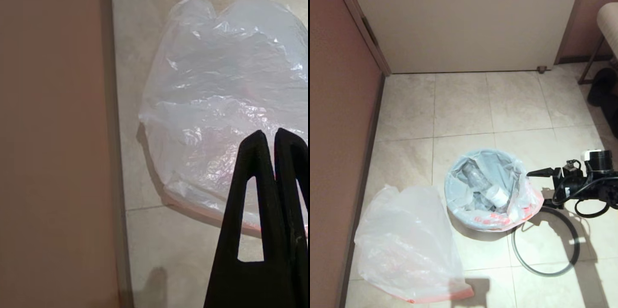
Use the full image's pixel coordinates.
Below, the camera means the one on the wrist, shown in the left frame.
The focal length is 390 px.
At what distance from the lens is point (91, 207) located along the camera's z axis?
1.832 feet

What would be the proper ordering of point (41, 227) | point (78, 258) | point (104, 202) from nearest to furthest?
point (41, 227)
point (78, 258)
point (104, 202)

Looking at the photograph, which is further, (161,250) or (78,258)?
(161,250)

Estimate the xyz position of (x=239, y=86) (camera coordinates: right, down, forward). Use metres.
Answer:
(0.120, -0.096, 0.549)

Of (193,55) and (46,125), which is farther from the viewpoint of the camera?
(193,55)

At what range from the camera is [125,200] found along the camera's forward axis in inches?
27.22

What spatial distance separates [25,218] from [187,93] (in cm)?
27.0

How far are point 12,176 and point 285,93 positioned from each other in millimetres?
362

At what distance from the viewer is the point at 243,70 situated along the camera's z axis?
541mm

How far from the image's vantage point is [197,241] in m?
0.652

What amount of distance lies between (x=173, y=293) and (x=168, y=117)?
0.292m

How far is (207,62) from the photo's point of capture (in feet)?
1.782

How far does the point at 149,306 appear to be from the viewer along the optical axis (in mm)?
649

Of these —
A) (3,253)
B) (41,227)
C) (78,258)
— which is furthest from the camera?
(78,258)

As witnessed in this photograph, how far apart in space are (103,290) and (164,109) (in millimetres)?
262

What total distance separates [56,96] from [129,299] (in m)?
0.340

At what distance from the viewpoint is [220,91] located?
553mm

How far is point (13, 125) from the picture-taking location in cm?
40.6

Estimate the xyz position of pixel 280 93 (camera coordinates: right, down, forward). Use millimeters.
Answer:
(180, -87, 542)

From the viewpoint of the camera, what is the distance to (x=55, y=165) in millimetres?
477

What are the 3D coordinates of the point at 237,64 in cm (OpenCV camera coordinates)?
(11.6, -12.5, 54.0)

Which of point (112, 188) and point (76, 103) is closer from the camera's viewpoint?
point (76, 103)

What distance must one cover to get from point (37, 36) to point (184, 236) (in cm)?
36.9
